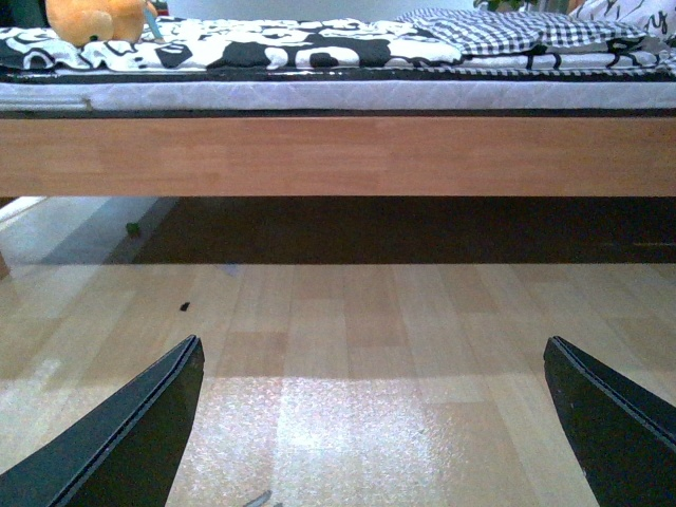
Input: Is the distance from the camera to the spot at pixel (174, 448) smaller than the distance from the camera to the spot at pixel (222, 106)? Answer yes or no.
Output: Yes.
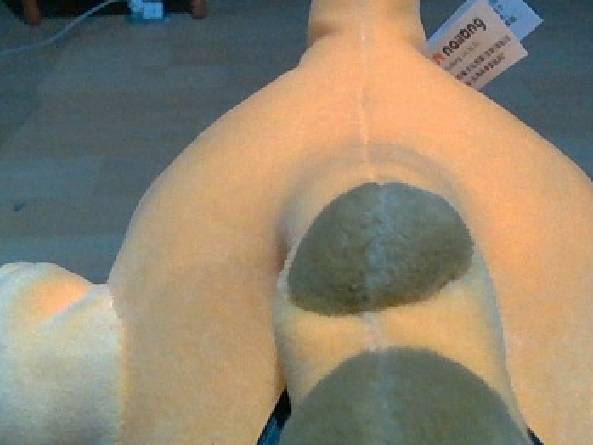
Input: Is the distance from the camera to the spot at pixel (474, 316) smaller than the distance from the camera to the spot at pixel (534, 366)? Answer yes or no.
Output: Yes.
